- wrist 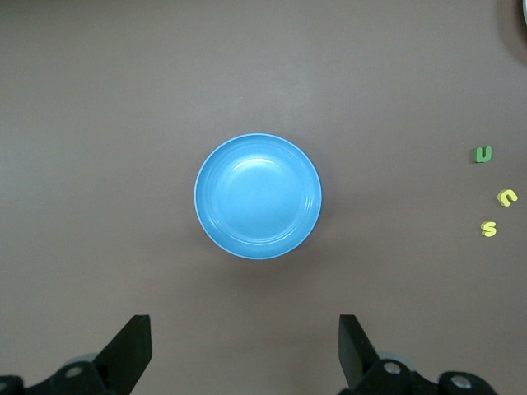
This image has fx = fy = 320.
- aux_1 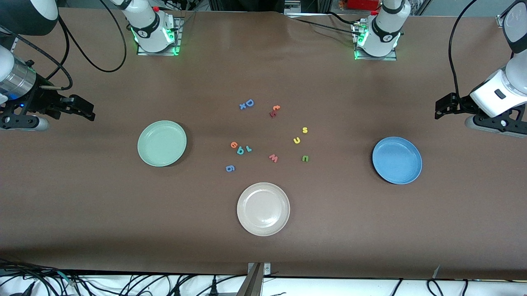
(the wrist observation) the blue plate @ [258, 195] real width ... 7.8 in
